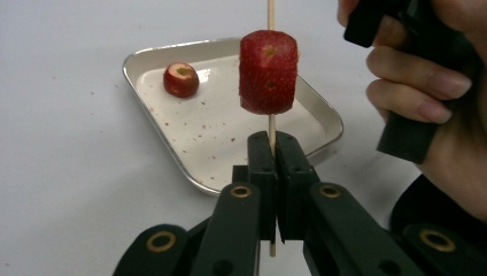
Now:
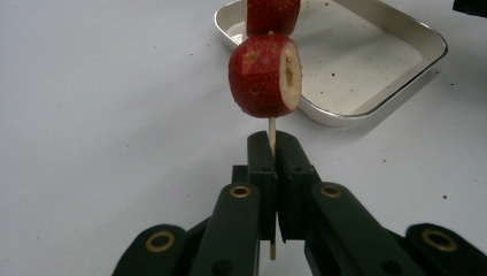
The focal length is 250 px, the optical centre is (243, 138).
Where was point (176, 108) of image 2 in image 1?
[46, 151]
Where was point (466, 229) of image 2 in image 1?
out of view
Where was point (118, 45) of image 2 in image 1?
[11, 67]
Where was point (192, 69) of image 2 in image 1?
[86, 109]
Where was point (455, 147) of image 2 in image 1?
hidden
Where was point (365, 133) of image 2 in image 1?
hidden
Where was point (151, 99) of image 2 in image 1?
[20, 136]
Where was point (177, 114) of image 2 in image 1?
[44, 158]
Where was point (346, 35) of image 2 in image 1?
hidden
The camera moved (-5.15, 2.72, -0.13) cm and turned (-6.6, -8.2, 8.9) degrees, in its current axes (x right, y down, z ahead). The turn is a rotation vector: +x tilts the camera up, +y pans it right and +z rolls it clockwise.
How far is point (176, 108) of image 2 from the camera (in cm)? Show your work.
In image 1: (46, 151)
Lens distortion: small
Corrected for the turn = (46, 151) rotated by (6.6, 8.2, -8.9) degrees = (101, 147)
Shift in x = 101 − 176 = -75 px
Pixels from centre = 101 − 243 = -142 px
Depth = (focal length × move right − pixels from centre × move ahead) / shift = (250 × (-5.15) − (-142) × (-0.13)) / (-75) = (-1287.5 − 18.46) / (-75) = -1305.96 / (-75) = 17.4 cm
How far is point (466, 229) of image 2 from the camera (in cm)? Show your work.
In image 1: out of view, so can't triangulate
Depth by eye ≈ 13.4 cm
